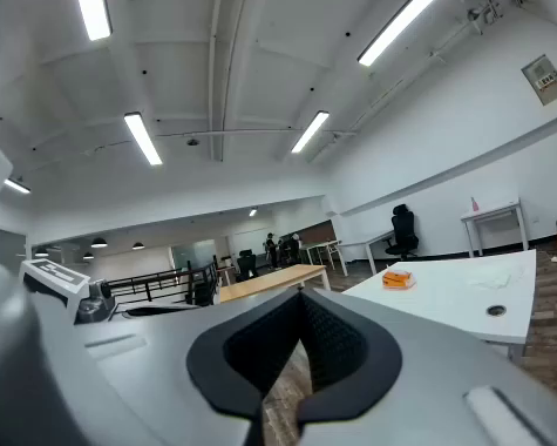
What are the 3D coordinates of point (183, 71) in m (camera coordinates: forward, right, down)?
(1.610, -1.239, -1.787)

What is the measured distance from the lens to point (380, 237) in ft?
8.788

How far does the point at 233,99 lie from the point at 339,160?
2681 mm

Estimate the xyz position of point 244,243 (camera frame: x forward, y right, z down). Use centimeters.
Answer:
(570.6, -109.0, 66.0)

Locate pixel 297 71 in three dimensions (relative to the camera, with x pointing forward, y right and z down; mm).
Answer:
(1833, 187, -1991)

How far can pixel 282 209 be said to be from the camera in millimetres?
6220

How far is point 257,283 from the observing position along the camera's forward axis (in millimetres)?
1922

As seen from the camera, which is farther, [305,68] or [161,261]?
[161,261]

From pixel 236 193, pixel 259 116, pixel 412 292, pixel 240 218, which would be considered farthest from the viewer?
pixel 240 218

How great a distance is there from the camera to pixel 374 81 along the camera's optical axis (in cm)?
191.5

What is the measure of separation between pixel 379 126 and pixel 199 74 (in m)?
2.937

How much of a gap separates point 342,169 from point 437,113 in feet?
7.547

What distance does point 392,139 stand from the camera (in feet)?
7.811

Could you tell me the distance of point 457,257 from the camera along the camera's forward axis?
6.068ft

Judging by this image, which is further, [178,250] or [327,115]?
[178,250]

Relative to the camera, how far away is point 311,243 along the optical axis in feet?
18.746

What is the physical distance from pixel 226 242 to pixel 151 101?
449.3 centimetres

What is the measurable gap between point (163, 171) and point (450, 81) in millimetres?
5048

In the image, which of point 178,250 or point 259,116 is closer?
point 259,116

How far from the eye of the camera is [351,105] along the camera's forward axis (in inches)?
96.25

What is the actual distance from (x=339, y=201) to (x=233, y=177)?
2520 millimetres

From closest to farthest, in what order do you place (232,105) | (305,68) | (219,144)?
(305,68), (232,105), (219,144)

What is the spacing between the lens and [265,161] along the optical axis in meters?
3.927
